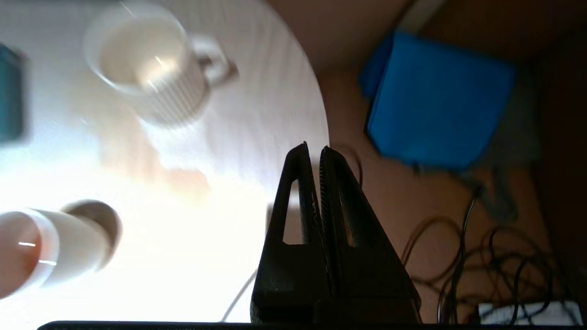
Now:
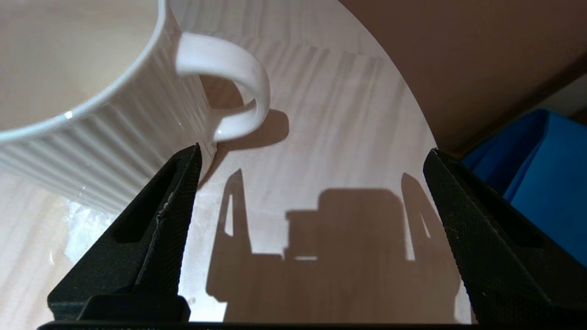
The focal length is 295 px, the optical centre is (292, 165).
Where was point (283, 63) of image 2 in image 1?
[225, 35]
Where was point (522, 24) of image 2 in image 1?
out of view
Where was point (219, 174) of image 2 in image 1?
[208, 101]
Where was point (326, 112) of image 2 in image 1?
[254, 59]
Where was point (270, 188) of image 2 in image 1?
[235, 102]
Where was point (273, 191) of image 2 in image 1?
[237, 103]
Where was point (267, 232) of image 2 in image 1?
[239, 121]
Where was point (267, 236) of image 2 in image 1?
[239, 123]
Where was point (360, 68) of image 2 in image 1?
[268, 30]
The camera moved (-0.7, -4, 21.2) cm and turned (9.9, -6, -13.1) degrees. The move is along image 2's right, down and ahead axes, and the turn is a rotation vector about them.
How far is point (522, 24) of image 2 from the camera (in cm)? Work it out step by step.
In image 1: out of view, so can't triangulate
Depth ~ 34.8 cm
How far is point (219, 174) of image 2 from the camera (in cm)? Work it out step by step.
In image 1: (208, 101)
Lens distortion: small
With the camera's turn undone = (208, 101) rotated by (-9.9, 6, 13.1) degrees = (252, 140)
Parallax in y = 140 - 174 = -34 px
Pixels from centre = 140 - 165 = -25 px
Depth = (focal length * move down - pixels from centre * move ahead) / parallax = (295 * (-4) - (-25) * 21.2) / (-34) = (-1180 - (-530)) / (-34) = -650 / (-34) = 19.1 cm
